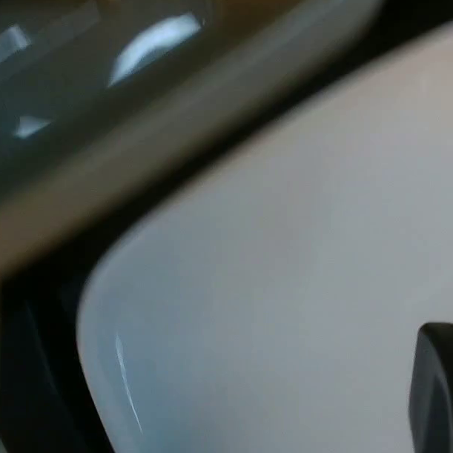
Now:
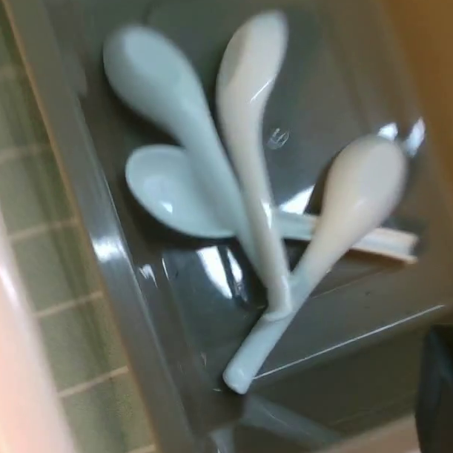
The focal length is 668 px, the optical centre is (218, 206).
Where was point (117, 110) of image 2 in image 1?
out of view
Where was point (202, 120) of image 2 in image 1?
out of view
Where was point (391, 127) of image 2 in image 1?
out of view
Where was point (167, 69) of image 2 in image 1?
out of view
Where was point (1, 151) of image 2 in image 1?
out of view
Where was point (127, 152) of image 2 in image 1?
out of view
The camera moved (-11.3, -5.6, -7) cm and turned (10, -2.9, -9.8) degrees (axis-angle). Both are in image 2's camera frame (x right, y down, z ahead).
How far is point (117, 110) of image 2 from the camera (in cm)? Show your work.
In image 1: out of view, so can't triangulate
Estimated depth ≈ 33.9 cm
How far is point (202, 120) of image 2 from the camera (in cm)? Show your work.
In image 1: out of view, so can't triangulate
Estimated depth ≈ 32.0 cm
